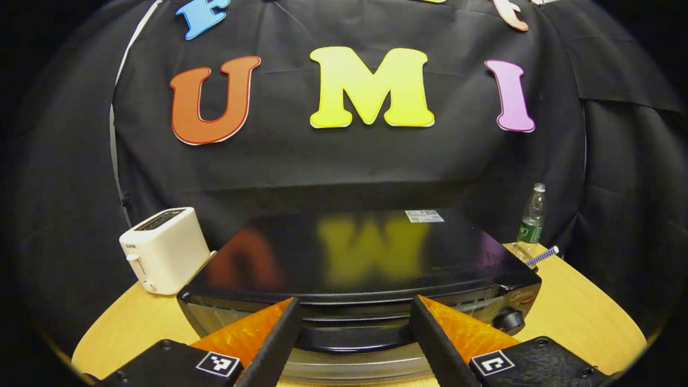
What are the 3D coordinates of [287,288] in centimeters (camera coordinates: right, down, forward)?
(-4.2, 7.7, 15.4)

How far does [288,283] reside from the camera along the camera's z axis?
160 millimetres

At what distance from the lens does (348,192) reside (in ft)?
1.97

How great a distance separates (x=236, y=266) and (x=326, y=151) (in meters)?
0.44

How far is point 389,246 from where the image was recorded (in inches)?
8.39

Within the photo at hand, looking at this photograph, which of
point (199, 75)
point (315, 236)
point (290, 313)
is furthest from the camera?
point (199, 75)

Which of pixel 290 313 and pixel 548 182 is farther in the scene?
pixel 548 182

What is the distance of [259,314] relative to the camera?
0.375ft

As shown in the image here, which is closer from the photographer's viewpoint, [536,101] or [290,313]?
[290,313]

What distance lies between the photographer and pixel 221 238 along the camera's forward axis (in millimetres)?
622

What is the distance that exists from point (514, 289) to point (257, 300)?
7.55 inches

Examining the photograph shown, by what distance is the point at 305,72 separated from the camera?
1.775ft

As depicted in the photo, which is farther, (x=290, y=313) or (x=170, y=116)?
(x=170, y=116)

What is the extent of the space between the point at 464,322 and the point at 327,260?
4.95 inches

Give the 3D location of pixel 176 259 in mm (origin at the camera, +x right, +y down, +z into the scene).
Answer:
(-350, 144, 379)

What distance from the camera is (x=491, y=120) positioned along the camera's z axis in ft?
1.82

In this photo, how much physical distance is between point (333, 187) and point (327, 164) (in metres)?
0.07

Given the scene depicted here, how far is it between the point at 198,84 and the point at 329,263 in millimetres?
693

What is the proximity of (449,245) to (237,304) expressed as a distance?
193 millimetres

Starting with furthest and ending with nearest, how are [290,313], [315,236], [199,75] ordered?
[199,75] → [315,236] → [290,313]

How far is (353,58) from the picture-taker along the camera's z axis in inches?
21.03

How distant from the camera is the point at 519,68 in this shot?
509mm

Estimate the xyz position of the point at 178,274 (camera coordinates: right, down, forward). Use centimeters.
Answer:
(-34.8, 17.9, 37.3)
